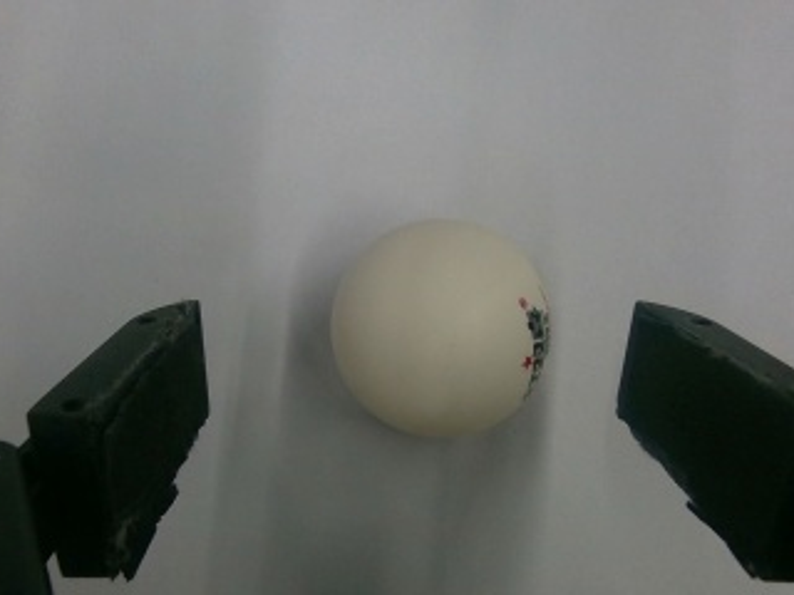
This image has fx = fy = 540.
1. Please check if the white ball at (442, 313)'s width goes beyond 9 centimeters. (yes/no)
No.
